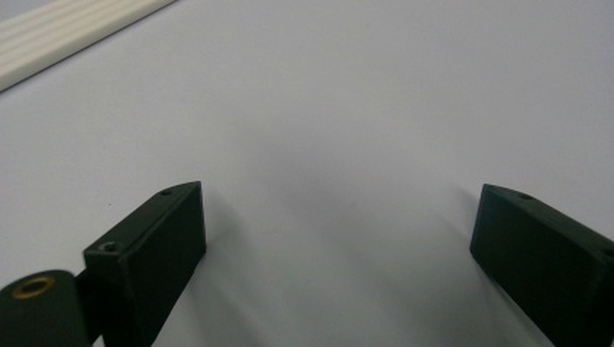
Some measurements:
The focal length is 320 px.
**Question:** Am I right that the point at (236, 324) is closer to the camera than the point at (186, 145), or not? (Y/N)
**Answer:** Y

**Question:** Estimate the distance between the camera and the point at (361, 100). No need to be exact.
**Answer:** About 13 cm

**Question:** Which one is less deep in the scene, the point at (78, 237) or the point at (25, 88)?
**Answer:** The point at (78, 237)

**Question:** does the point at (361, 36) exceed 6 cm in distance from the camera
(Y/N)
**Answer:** Y

